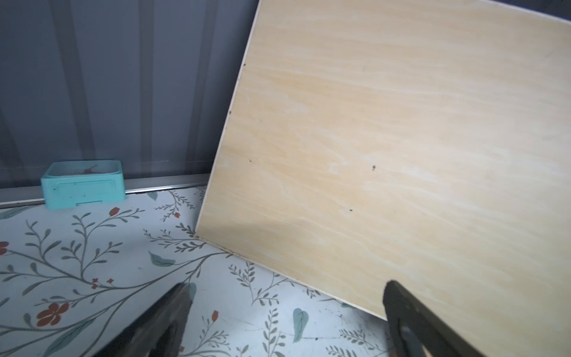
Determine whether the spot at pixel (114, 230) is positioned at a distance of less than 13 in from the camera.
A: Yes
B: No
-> A
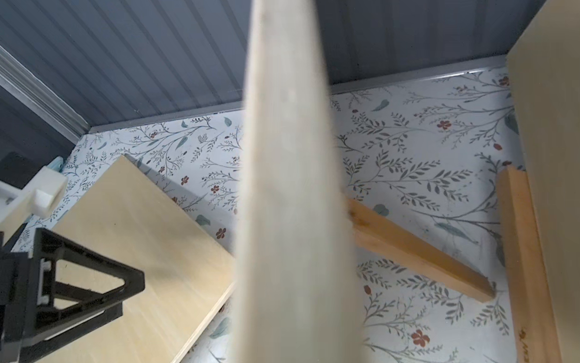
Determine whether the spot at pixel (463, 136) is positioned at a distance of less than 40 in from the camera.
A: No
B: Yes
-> B
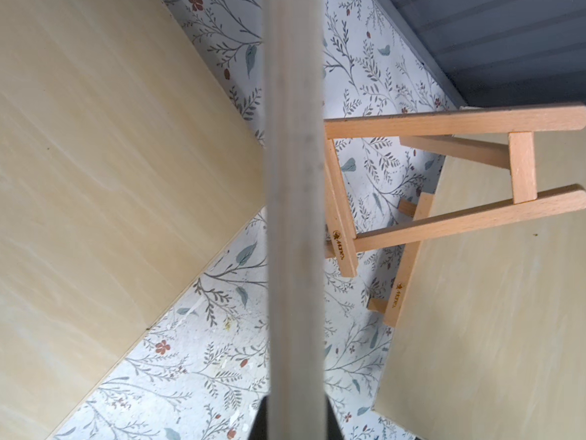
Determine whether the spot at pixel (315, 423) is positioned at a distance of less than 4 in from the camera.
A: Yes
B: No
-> A
